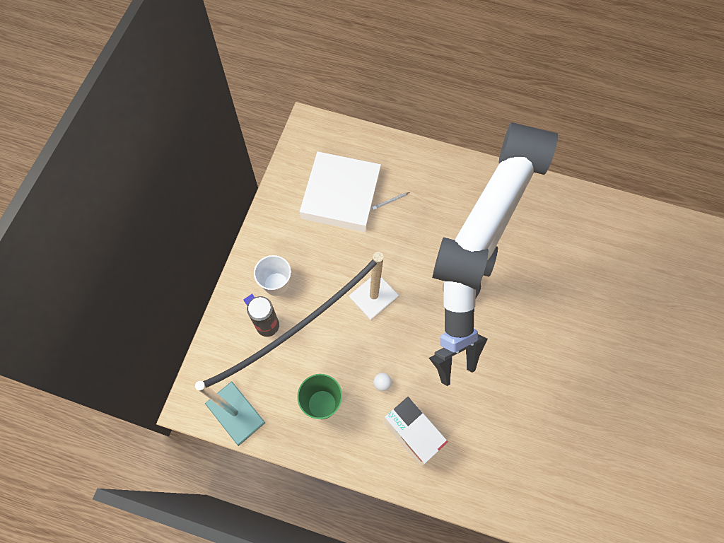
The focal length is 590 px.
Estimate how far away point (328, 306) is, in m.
1.133
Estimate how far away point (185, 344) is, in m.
1.872
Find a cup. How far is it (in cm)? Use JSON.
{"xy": [319, 396], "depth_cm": 127.5}
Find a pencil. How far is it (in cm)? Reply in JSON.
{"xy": [389, 201], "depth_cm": 144.8}
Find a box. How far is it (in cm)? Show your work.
Pixel: (340, 191)
Edges: (307, 184), (374, 198)
Size in the image = sqrt((374 - 307)^2 + (198 - 184)^2) = 68 px
Physical size: about 16.5 cm
Distance = focal length * physical size / size in the image = 590 * 16.5 / 68 = 143.2 cm
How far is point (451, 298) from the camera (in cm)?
88.7
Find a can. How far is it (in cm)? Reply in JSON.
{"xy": [263, 316], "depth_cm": 120.4}
